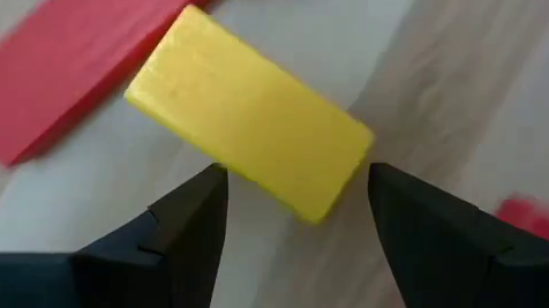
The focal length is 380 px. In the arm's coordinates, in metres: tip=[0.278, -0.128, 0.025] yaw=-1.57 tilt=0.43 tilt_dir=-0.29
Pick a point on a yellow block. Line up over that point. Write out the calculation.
Yellow block: at (247, 112)
Spot straight below the gripper: (295, 180)
Gap right in the image ≈ -0.015 m
Gap up in the image ≈ 0.019 m
Image right, in the arm's axes = (cos(yaw), sin(yaw)) = (cos(-1.57), sin(-1.57)) = (0.001, -1.000)
Image up, in the arm's axes = (-sin(yaw), cos(yaw)) = (1.000, 0.001)
Move = gap right * image right + gap up * image up = -0.015 * (0.001, -1.000) + 0.019 * (1.000, 0.001) = (0.019, 0.015) m
New position = tip + move = (0.278, -0.128) + (0.019, 0.015) = (0.297, -0.113) m
Length of the move = sqrt(0.019^2 + 0.015^2) = 0.024 m
Lined up before moving (within 0.02 m)? 0.024 >= 0.02, so no
